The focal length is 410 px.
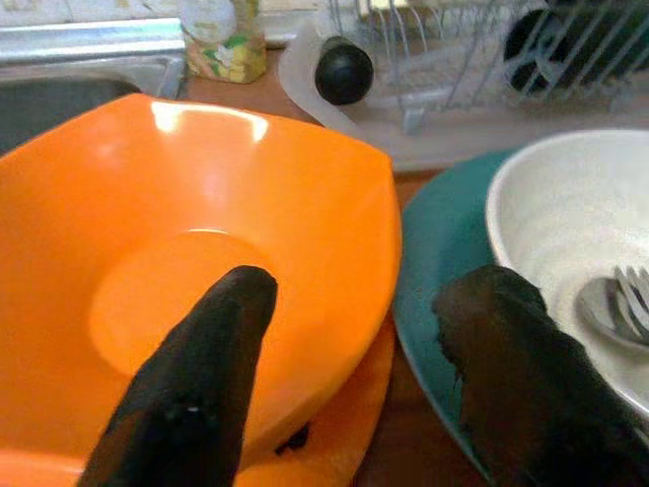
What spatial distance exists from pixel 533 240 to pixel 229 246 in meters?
0.155

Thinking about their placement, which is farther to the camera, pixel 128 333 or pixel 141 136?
pixel 141 136

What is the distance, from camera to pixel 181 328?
3.00 inches

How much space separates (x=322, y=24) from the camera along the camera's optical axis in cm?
45.7

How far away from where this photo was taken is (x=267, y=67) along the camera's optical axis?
0.442m

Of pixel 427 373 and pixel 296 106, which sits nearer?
pixel 427 373

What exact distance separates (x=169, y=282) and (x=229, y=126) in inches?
3.62

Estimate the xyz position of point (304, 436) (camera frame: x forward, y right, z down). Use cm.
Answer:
(15.5, -0.7, 7.4)

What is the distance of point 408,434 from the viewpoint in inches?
6.43

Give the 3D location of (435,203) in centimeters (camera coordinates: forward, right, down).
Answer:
(22.4, 6.1, -2.0)

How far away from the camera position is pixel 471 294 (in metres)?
0.090

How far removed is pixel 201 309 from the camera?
8.0 centimetres

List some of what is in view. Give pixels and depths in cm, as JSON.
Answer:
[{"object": "teal plate", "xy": [432, 244], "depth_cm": 20.5}, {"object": "white bowl", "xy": [578, 244], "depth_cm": 20.1}]

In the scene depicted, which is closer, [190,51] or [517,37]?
[517,37]

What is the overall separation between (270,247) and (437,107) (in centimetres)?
18.8

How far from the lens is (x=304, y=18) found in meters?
0.480

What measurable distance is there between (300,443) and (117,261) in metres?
0.134

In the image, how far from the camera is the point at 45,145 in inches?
8.08
